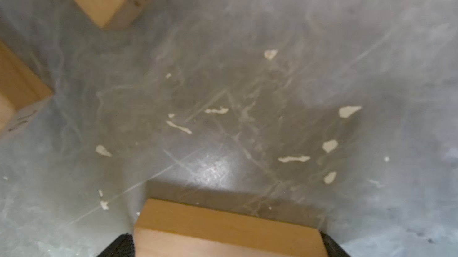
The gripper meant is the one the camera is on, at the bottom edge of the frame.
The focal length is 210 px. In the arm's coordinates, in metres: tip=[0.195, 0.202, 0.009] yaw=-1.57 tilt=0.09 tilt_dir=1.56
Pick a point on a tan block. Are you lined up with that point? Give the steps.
Tan block: at (229, 249)
Spot straight below the gripper: (220, 246)
Gap right in the image: about 0.004 m
Gap up in the image: about 0.015 m
Image right, in the arm's axes = (cos(yaw), sin(yaw)) = (cos(-1.57), sin(-1.57)) = (0.001, -1.000)
Image up, in the arm's axes = (-sin(yaw), cos(yaw)) = (1.000, 0.001)
Move = gap right * image right + gap up * image up = 0.004 * (0.001, -1.000) + 0.015 * (1.000, 0.001) = (0.015, -0.004) m
Target = tip + move = (0.195, 0.202) + (0.015, -0.004) = (0.210, 0.198) m
Length of the move = sqrt(0.015^2 + (-0.004)^2) = 0.016 m
Lined up (within 0.02 m)? 0.016 < 0.02, so yes
